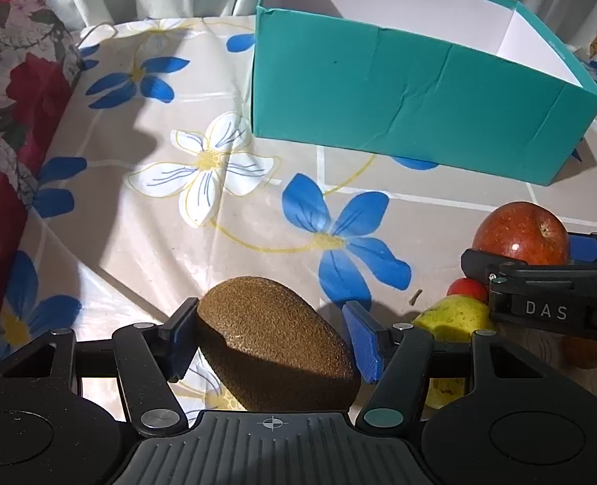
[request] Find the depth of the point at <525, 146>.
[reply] about 0.271 meters
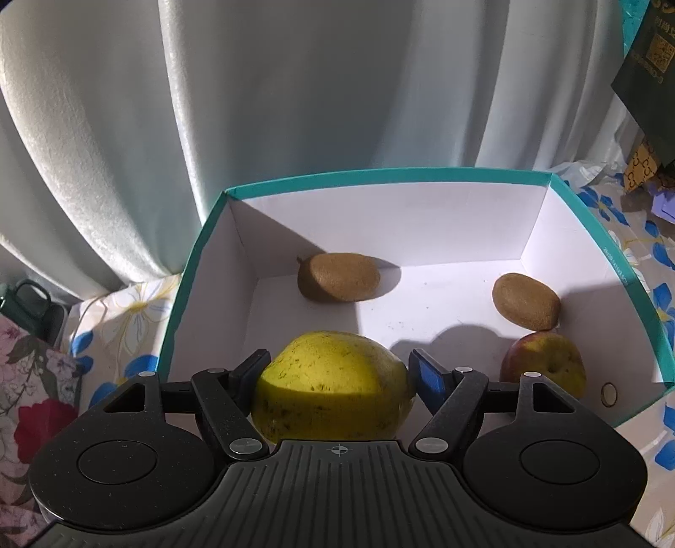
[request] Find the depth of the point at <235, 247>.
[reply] about 0.254 meters
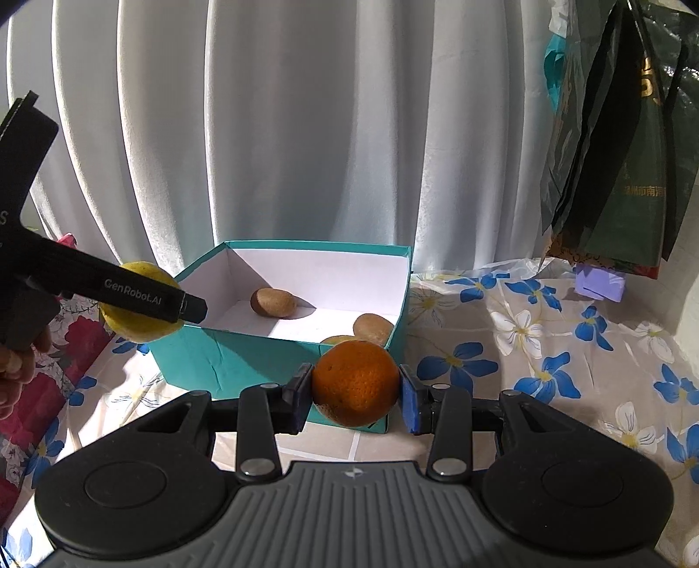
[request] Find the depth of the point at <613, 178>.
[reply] about 0.260 meters
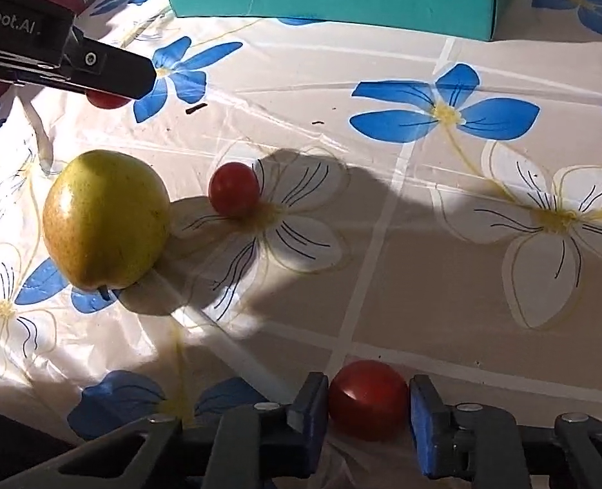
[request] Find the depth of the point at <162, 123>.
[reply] about 0.297 meters
